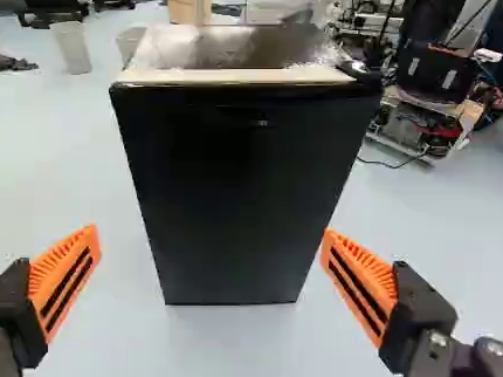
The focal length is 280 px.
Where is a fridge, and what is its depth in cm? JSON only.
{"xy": [232, 189], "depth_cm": 62.0}
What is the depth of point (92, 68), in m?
2.801
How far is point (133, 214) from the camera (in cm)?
133.0
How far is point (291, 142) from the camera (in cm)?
53.7
